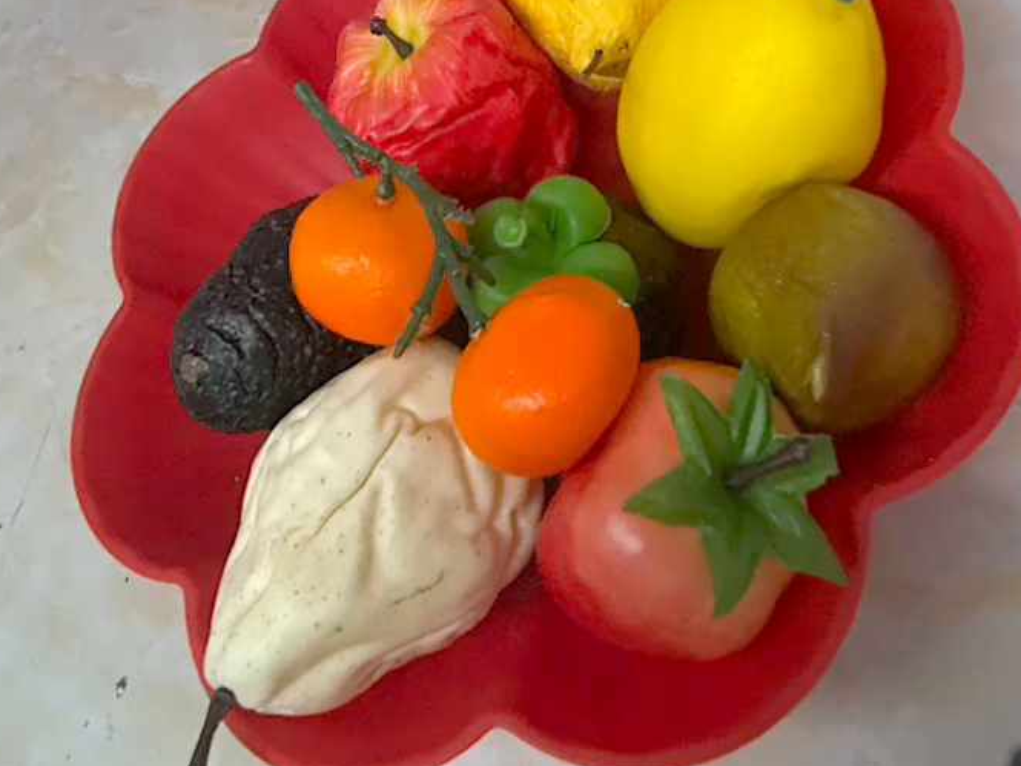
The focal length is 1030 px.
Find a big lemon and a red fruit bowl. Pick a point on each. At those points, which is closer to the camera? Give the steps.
Big lemon: pixel (762, 74), depth ≈ 23.7 cm
Red fruit bowl: pixel (639, 714), depth ≈ 21.2 cm
Depths: 21.2 < 23.7
Answer: red fruit bowl
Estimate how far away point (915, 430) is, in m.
0.225
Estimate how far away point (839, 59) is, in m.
0.234
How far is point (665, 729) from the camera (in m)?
0.207
